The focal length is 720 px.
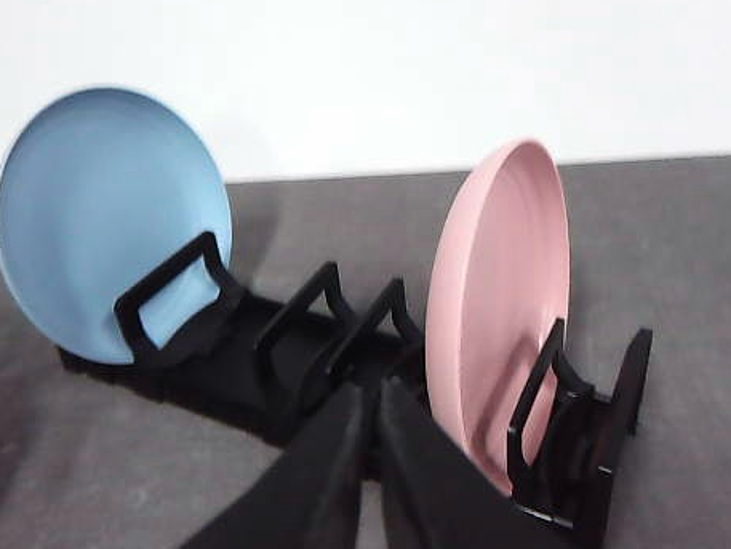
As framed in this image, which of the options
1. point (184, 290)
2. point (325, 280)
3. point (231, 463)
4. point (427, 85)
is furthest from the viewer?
point (427, 85)

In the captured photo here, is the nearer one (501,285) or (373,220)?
(501,285)

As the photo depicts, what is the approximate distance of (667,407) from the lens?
496 mm

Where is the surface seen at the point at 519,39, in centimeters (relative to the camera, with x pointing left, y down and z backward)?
(-15.4, -23.6, -71.5)

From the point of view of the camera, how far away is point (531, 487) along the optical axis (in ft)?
1.354

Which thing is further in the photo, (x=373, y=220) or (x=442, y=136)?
(x=442, y=136)

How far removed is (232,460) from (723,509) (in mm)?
298

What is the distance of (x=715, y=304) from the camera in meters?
0.580

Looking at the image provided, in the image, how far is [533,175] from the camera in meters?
0.434

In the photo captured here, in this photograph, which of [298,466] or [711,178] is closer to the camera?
[298,466]

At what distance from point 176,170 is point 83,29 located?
9.67 inches

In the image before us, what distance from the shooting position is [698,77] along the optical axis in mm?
735

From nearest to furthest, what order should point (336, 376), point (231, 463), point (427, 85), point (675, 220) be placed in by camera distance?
1. point (336, 376)
2. point (231, 463)
3. point (675, 220)
4. point (427, 85)

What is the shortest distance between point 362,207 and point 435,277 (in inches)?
15.58

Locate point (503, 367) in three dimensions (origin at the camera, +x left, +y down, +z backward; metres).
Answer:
(-0.087, 0.059, -0.463)

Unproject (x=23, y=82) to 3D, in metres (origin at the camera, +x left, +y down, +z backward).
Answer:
(0.354, -0.199, -0.745)

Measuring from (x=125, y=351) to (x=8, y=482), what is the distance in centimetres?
10.8

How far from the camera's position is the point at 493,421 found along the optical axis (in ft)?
1.444

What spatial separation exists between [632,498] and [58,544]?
0.338 m

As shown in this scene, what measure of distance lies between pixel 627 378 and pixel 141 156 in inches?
15.12

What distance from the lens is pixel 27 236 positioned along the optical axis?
1.574 ft

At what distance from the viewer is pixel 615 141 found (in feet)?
2.553

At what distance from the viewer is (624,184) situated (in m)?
0.745
